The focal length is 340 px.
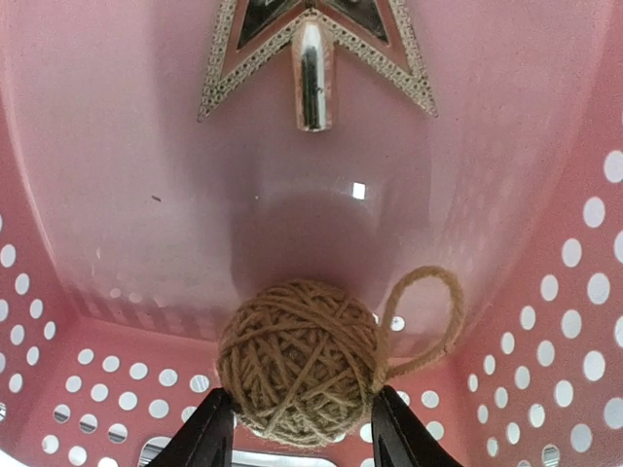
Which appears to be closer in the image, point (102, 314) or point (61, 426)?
point (61, 426)

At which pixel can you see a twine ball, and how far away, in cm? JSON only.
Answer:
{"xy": [297, 374], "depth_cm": 8.7}

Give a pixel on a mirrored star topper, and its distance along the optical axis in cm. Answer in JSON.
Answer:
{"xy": [316, 50], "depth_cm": 6.9}

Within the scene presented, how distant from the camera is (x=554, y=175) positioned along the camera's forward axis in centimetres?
8.6

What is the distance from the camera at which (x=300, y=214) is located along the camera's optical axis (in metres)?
0.10

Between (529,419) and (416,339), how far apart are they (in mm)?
62

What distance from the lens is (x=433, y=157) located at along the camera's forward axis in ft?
0.29

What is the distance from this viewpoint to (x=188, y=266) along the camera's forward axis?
11.6 centimetres

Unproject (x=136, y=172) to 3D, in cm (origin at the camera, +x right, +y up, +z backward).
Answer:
(-5.3, 1.9, -9.5)

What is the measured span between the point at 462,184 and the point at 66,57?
0.12m

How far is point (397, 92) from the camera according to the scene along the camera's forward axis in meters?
0.08

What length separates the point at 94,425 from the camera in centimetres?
10.5

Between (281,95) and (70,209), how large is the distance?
0.09 meters

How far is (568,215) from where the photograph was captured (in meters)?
0.08

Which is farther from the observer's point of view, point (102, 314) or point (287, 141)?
point (102, 314)

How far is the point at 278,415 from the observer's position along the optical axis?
8.4 centimetres

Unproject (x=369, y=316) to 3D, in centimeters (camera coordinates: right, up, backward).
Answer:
(2.1, -2.7, -10.4)

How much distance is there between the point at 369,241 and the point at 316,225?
18 millimetres
